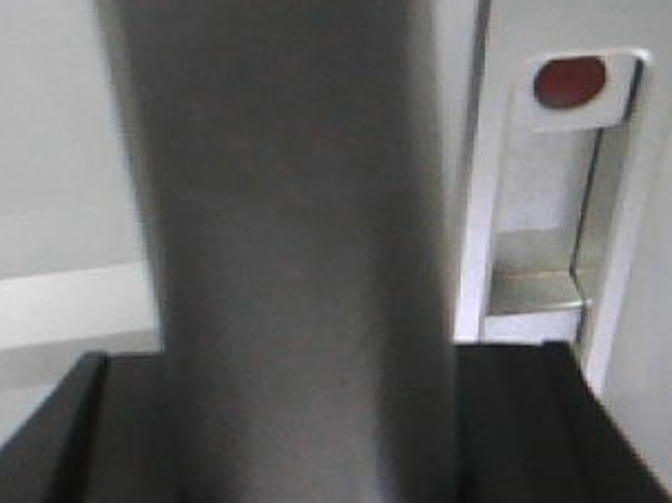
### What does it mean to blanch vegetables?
Boil briefly, then chill in ice water

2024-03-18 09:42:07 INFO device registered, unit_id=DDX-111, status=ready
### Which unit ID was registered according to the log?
DDX-111

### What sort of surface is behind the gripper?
Pale grey and white panels

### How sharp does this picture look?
Rather blurry and soft

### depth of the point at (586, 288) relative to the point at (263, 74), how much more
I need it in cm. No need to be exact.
20 cm

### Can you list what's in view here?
A large dark grey blurred shape, black gripper parts, pale panels, and a recessed slot with a dark red oval spot.

